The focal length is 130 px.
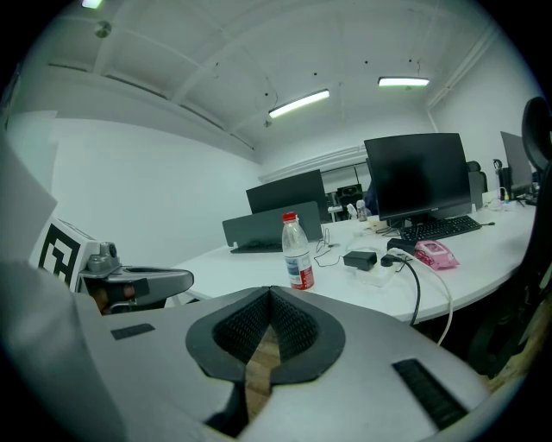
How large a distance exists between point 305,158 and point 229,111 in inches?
88.24

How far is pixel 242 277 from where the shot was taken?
531 millimetres

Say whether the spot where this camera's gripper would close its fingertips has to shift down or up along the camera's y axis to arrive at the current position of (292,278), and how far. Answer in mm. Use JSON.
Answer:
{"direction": "down", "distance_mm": 82}

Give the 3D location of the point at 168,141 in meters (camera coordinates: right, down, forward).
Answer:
(-1.555, -1.234, 1.449)

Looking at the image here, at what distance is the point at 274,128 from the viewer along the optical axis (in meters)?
3.217

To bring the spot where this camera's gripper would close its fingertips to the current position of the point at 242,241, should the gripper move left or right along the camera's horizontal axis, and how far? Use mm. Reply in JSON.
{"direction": "left", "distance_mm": 236}

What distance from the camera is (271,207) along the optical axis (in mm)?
1028

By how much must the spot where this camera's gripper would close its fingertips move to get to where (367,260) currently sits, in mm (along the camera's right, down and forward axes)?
(261, 45, 190)

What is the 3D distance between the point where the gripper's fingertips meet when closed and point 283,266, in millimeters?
482

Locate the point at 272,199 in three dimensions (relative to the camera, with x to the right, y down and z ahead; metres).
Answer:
(-0.003, -0.185, 1.010)

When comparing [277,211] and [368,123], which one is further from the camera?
[368,123]

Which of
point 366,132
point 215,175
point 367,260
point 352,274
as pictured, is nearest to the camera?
point 367,260

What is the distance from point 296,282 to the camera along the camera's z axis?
0.299 meters

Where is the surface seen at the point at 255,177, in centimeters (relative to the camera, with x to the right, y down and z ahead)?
(-46.8, -128.3, 349.8)

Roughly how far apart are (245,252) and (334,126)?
3850mm

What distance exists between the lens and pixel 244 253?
90.3 centimetres

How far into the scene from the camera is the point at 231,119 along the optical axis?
2587 millimetres

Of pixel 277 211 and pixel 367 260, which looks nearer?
pixel 367 260

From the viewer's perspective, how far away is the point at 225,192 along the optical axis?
2.388 metres

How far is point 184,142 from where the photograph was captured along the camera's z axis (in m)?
1.698

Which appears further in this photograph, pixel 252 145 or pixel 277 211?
pixel 252 145

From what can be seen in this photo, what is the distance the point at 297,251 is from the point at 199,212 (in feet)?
6.354

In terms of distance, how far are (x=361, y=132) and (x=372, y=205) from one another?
2.861 m

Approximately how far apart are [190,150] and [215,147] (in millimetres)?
673

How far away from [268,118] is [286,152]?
1052mm

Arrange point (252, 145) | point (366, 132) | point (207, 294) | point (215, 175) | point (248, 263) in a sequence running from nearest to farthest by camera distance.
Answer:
point (207, 294), point (248, 263), point (215, 175), point (366, 132), point (252, 145)

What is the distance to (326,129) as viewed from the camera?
114.92 inches
